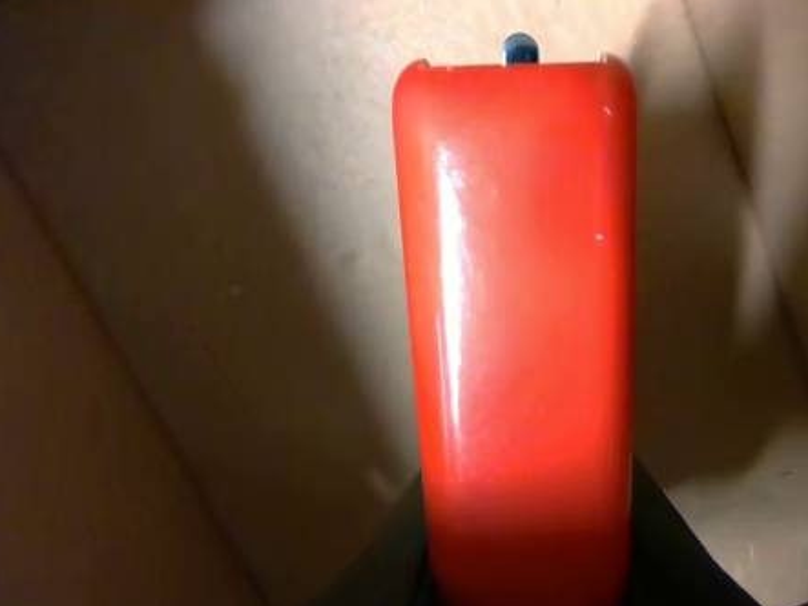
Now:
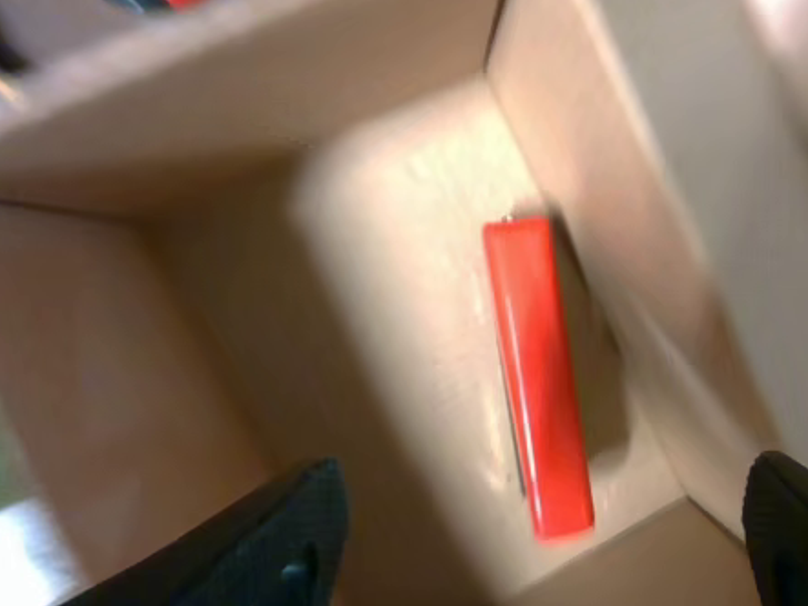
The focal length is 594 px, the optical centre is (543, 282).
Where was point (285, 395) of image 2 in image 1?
[212, 370]
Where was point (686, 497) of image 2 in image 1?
out of view
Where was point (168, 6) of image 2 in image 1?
out of view
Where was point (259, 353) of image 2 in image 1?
[166, 297]
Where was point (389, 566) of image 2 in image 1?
out of view
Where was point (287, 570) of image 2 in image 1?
on the gripper
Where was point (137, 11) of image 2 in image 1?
out of view
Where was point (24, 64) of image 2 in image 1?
out of view
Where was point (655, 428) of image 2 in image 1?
out of view
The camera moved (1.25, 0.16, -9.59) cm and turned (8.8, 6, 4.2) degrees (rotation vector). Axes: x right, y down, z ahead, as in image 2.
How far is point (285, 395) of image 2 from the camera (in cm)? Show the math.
Same point in image 1: (212, 370)
Lens distortion: small
Corrected for the turn = (212, 370) rotated by (-8.8, -6, -4.2) degrees = (121, 506)
Parallax in x = 121 - 285 = -164 px
Pixels from centre = 121 - 543 = -422 px
Depth = (focal length × move right - pixels from centre × move ahead) / parallax = (594 × 1.25 - (-422) × (-9.59)) / (-164) = (742.5 - 4046.98) / (-164) = -3304.48 / (-164) = 20.1 cm
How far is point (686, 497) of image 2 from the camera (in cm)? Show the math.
Same point in image 1: out of view, so can't triangulate
Depth by eye ≈ 23.0 cm
